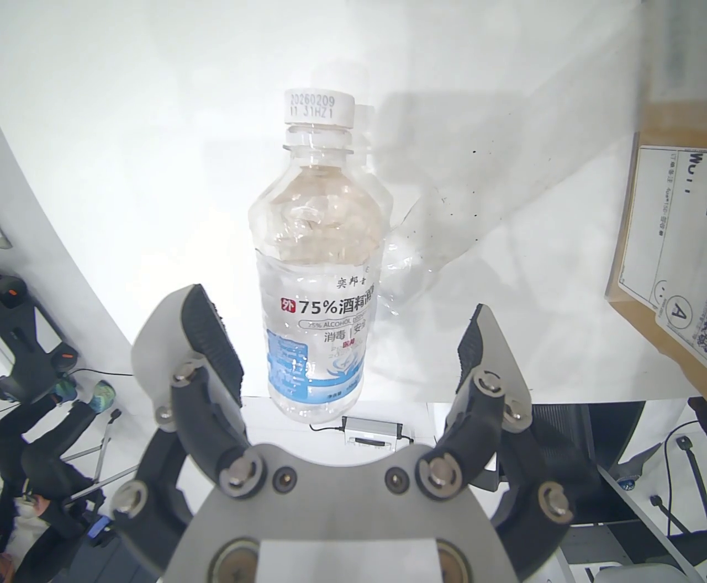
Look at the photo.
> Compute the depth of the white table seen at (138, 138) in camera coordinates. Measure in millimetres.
Roughly 155mm from the viewpoint.
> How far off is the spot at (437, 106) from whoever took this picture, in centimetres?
12.3cm.
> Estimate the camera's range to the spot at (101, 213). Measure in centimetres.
Maybe 18.9cm.
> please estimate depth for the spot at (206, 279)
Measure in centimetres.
Close to 20.3cm.
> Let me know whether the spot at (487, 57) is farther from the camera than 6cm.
Yep.
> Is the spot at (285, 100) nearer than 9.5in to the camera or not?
Yep.
